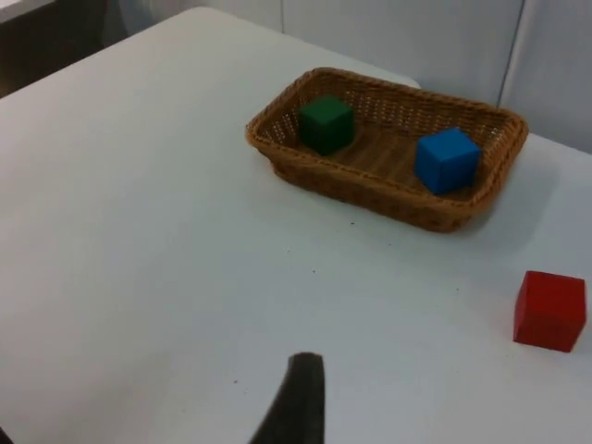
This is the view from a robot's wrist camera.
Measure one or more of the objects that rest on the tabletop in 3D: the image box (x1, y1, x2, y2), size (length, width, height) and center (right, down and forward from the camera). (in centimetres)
- red cube: [514, 271, 586, 352]; [5.2, 4.6, 5.1]; [22.3, 8.3, 50.8] cm

